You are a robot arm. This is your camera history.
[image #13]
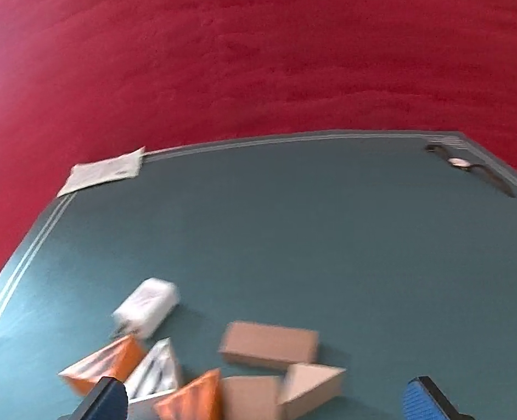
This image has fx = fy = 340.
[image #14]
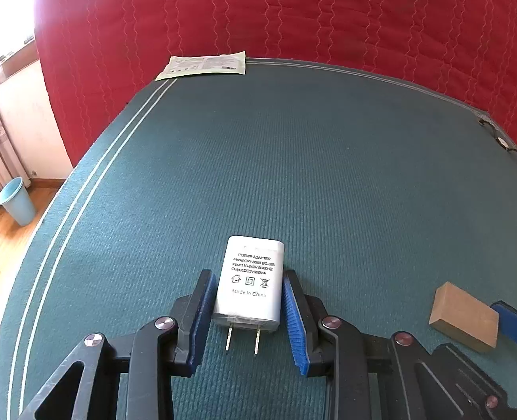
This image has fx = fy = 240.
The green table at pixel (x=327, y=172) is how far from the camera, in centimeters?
18.9 centimeters.
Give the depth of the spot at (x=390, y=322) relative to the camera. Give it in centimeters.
11.2 centimeters.
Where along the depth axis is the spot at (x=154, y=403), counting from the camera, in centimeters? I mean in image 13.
15.8 centimeters.
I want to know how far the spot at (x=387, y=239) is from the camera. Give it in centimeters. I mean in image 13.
31.3 centimeters.
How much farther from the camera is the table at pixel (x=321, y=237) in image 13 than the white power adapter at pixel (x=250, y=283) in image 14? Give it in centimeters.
21.9 centimeters.
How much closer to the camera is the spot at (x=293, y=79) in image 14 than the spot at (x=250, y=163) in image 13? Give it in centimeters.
17.4 centimeters.
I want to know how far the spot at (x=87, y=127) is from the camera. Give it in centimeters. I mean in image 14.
52.9 centimeters.
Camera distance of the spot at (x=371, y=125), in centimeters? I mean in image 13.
61.6 centimeters.
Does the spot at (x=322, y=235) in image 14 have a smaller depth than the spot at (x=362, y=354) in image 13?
Yes.
